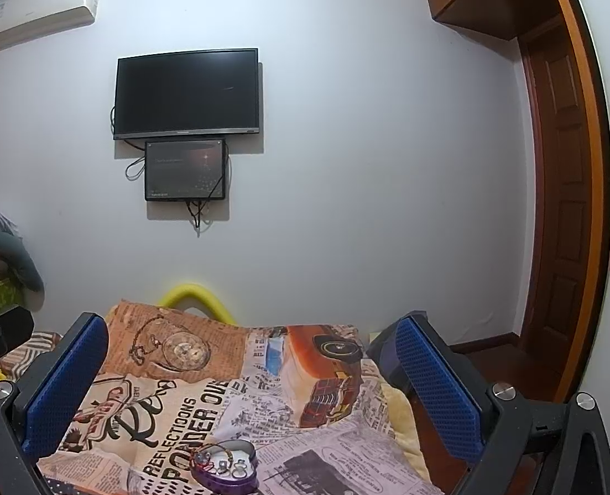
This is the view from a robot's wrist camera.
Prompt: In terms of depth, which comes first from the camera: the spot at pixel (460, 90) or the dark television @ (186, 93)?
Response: the dark television @ (186, 93)

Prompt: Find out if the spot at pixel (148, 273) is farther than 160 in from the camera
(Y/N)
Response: N

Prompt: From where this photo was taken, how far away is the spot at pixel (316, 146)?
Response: 164.8 cm

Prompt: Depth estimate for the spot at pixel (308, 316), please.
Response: 176.9 cm

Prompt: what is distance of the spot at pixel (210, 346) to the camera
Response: 89.1 cm

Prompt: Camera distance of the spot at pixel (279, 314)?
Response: 174.3 cm

